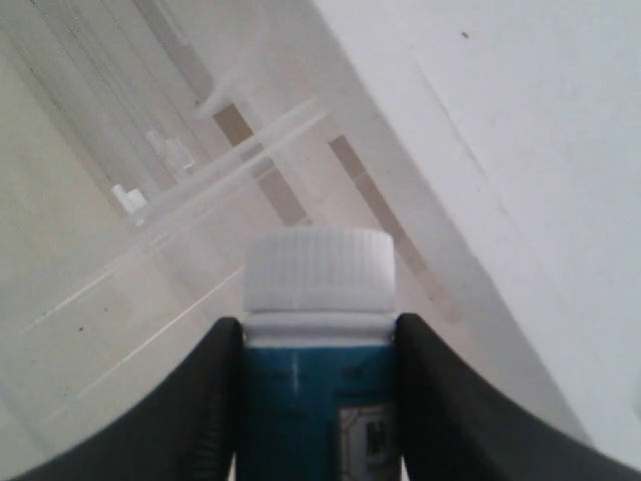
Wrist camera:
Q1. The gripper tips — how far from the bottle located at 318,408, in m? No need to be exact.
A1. 0.03

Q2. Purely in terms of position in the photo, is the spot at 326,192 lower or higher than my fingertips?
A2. higher

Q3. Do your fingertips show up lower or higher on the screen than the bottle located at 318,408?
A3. higher

